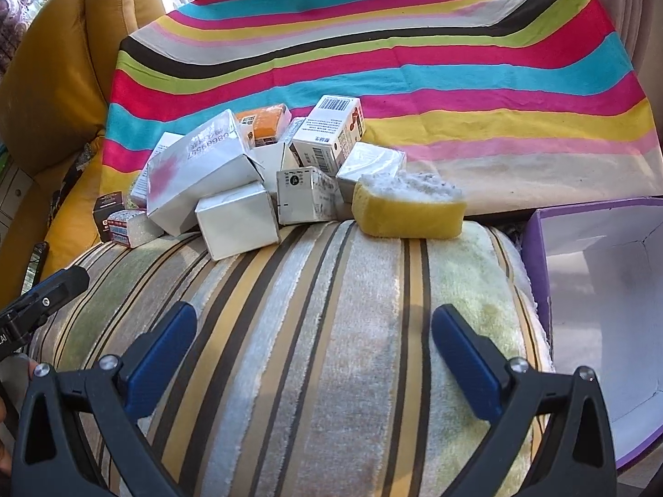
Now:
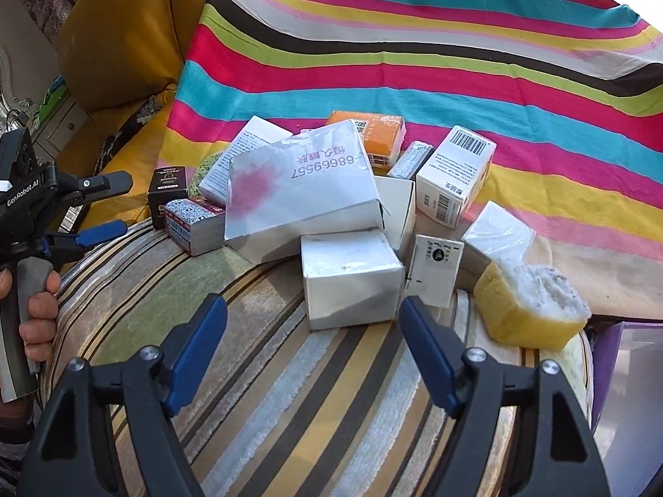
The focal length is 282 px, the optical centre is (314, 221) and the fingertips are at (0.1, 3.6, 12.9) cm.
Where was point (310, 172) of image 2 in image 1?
[200, 151]
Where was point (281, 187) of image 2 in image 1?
[181, 167]
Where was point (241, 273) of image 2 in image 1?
[167, 248]
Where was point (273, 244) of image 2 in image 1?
[183, 212]
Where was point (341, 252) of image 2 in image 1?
[225, 196]
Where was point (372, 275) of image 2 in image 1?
[244, 201]
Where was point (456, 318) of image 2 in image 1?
[336, 232]
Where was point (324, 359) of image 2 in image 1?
[224, 278]
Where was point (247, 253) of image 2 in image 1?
[167, 225]
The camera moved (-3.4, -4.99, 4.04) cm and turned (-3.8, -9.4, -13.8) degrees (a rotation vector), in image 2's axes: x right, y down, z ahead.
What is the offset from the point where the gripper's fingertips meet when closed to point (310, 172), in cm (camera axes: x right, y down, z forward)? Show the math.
In image 1: (200, 151)
Lens distortion: too large to triangulate
Depth ≈ 15.3 cm
Right of the camera = (x - centre x) * depth / focal length = (310 - 314) * 15.3 / 282 = -0.2 cm
Down from the camera = (y - centre y) * depth / focal length = (172 - 221) * 15.3 / 282 = -2.7 cm
Offset = (right, down, depth) - fingertips = (-0.2, -2.7, 15.3) - (0.1, 3.6, 12.9) = (-0.3, -6.3, 2.4) cm
Between the fingers? no
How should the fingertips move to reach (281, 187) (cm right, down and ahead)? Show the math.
In image 1: (181, 167)
Lens distortion: too large to triangulate
Depth ≈ 15.5 cm
Right of the camera = (x - centre x) * depth / focal length = (281 - 314) * 15.5 / 282 = -1.8 cm
Down from the camera = (y - centre y) * depth / focal length = (187 - 221) * 15.5 / 282 = -1.9 cm
Offset = (right, down, depth) - fingertips = (-1.8, -1.9, 15.5) - (0.1, 3.6, 12.9) = (-1.9, -5.5, 2.6) cm
Between the fingers? no
